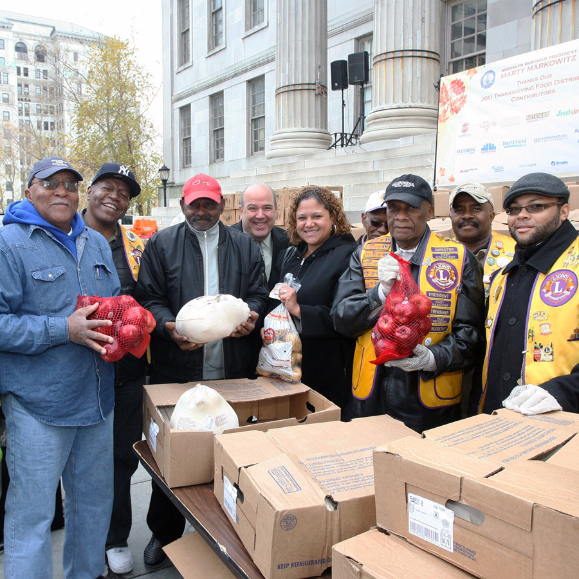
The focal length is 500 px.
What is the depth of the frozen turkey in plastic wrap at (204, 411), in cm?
209.0
